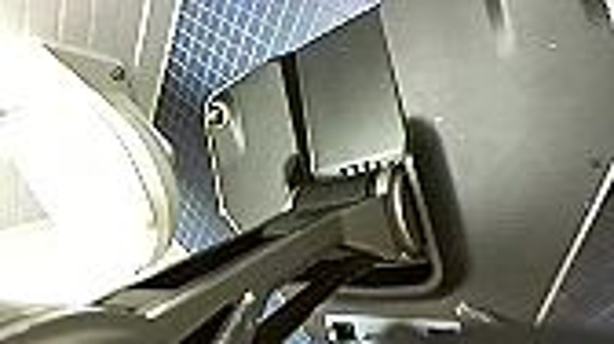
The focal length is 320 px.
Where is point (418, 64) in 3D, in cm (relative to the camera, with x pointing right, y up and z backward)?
(16.0, 14.7, -42.4)

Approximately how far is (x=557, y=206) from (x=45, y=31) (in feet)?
3.85

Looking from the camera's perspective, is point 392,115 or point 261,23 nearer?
point 392,115

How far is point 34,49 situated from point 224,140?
0.60 m

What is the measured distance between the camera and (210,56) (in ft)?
3.48

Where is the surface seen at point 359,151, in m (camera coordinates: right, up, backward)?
(0.098, 0.036, -0.506)

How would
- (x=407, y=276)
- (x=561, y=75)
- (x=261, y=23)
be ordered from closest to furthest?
(x=561, y=75) → (x=407, y=276) → (x=261, y=23)

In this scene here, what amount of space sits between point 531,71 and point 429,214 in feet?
0.67

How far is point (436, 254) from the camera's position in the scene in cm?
41.6

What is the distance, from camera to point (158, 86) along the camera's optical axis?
124.4cm

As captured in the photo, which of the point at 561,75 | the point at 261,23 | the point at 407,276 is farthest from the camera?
the point at 261,23

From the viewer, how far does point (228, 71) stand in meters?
1.02

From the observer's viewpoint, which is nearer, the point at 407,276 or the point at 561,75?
the point at 561,75

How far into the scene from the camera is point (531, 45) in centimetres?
34.8

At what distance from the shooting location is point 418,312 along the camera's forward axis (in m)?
0.46

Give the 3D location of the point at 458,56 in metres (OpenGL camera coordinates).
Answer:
(0.199, 0.146, -0.394)

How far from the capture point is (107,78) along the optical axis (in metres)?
1.02

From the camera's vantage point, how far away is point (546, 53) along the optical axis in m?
0.34

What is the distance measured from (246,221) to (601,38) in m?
0.57

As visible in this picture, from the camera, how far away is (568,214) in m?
0.35

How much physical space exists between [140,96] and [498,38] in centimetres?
118.2

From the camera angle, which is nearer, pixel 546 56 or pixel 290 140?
pixel 546 56

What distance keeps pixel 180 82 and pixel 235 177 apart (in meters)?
0.70
